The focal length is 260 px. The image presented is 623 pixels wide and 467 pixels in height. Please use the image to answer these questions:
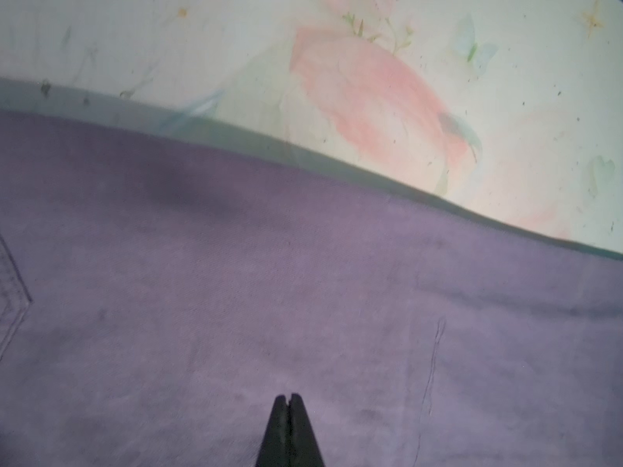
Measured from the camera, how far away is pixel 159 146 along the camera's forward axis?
160mm

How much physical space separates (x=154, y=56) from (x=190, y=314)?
153 millimetres

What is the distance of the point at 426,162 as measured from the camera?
233 millimetres

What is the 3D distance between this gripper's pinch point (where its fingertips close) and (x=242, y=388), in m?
0.101

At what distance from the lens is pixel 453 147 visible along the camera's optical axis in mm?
243

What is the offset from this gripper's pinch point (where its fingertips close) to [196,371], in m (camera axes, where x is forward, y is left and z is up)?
(0.073, 0.068, -0.030)

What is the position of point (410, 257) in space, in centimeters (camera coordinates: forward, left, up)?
(22.5, -8.1, -2.0)

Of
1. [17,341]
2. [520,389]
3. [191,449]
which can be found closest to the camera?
[17,341]

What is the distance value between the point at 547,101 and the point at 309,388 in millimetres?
333

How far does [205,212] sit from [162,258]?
0.039 metres

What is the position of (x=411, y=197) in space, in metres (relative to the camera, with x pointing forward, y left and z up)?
(0.228, -0.082, 0.027)

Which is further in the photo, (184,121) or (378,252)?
(378,252)

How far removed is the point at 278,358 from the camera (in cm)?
18.1

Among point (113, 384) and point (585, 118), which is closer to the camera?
point (113, 384)

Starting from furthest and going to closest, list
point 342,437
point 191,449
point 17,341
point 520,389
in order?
point 520,389 > point 342,437 > point 191,449 > point 17,341

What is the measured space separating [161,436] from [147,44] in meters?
0.231

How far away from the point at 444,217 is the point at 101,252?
0.259m

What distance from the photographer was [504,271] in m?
0.266

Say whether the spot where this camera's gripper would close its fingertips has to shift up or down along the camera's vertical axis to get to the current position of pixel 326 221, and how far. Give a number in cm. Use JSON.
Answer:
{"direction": "up", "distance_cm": 6.3}

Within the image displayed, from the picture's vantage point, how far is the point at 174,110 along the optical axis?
0.537 feet

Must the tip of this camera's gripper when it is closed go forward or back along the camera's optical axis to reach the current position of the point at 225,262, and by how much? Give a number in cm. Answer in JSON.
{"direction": "forward", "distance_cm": 8.1}

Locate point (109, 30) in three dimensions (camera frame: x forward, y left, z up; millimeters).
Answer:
(151, 119, 112)

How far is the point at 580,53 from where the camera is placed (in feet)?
0.958

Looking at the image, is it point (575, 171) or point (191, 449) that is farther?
point (575, 171)

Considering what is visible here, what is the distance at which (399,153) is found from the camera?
0.223 meters

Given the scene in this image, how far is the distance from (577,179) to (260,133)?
1.092 feet

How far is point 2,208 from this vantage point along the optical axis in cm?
13.0
